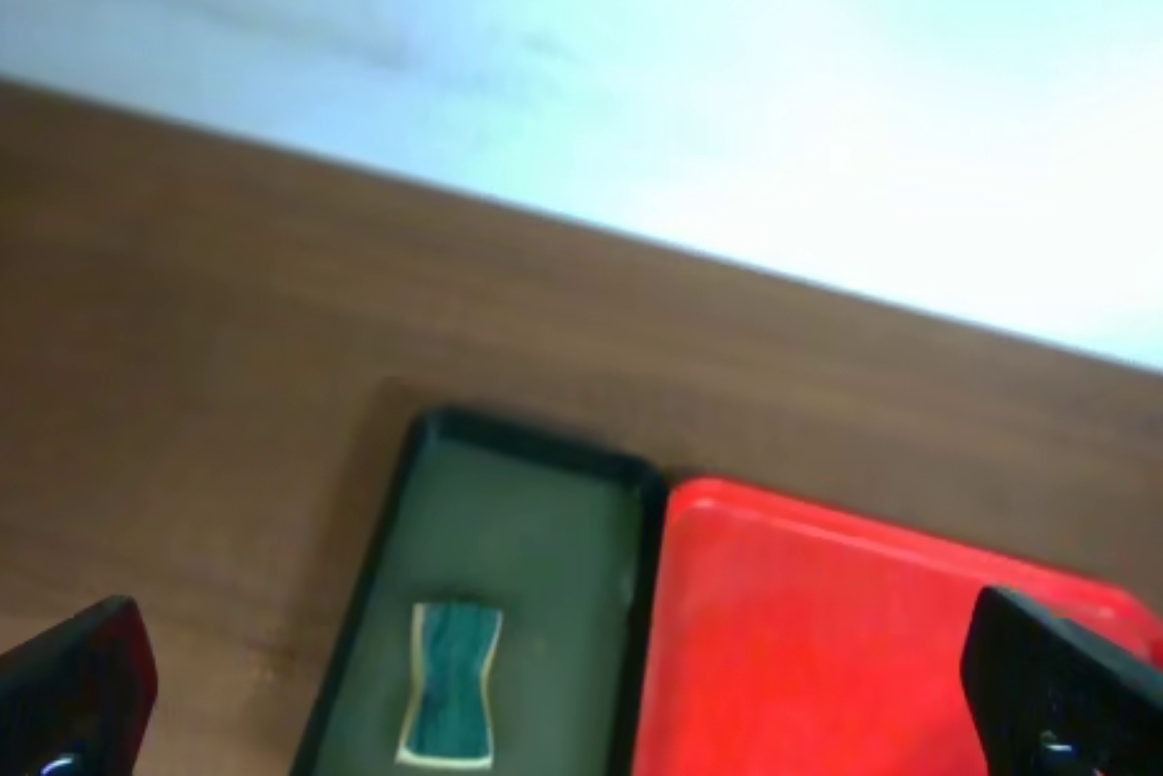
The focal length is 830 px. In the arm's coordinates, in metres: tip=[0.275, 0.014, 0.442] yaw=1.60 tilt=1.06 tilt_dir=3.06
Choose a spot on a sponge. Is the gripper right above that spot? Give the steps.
Sponge: at (446, 741)
Going straight down, the gripper lands: below the picture
Error right in the picture ≈ 0.021 m
Error up in the picture ≈ 0.051 m
Picture right, in the arm's axes = (cos(yaw), sin(yaw)) = (cos(1.60), sin(1.60)) = (-0.029, 1.000)
Picture up, in the arm's axes = (-sin(yaw), cos(yaw)) = (-1.000, -0.029)
Move = error right · picture right + error up · picture up = 0.021 · (-0.029, 1.000) + 0.051 · (-1.000, -0.029) = (-0.052, 0.020) m
Goal = tip + move = (0.275, 0.014) + (-0.052, 0.020) = (0.223, 0.034) m
Distance to move = √((-0.052)² + 0.020²) = 0.056 m
Lined up (within 0.02 m)? 0.056 ≥ 0.02, so no
